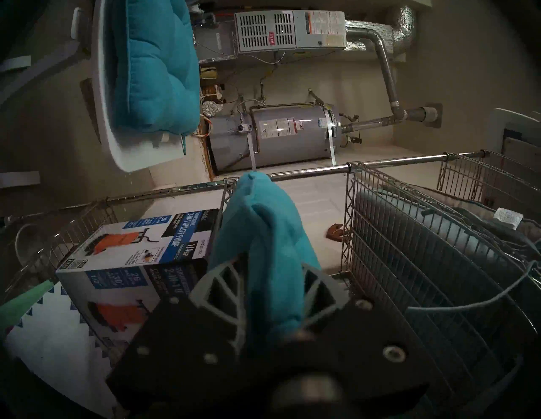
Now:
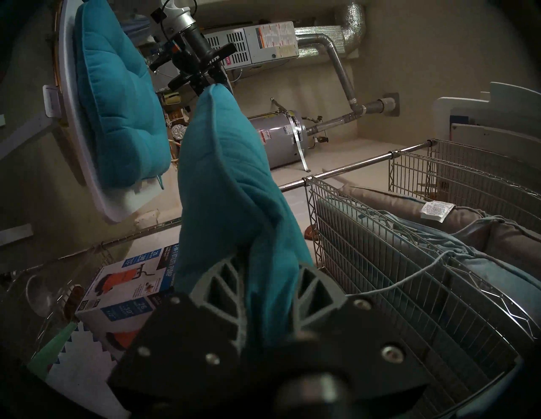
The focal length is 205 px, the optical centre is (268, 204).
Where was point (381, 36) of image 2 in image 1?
[431, 43]
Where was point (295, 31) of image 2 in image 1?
[345, 23]
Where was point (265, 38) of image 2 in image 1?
[314, 24]
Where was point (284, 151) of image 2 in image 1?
[314, 145]
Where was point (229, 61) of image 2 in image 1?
[273, 42]
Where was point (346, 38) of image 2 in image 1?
[395, 39]
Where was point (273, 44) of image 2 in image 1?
[320, 31]
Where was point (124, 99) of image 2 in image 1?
[160, 28]
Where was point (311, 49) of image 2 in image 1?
[358, 44]
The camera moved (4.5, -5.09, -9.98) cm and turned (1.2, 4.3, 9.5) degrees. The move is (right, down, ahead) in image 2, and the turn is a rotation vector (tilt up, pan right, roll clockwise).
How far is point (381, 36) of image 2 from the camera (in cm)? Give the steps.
Same point in image 1: (431, 43)
Lens distortion: too large to triangulate
Depth ≈ 202.3 cm
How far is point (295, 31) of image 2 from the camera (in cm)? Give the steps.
Same point in image 1: (345, 23)
Lens distortion: too large to triangulate
Depth ≈ 185.1 cm
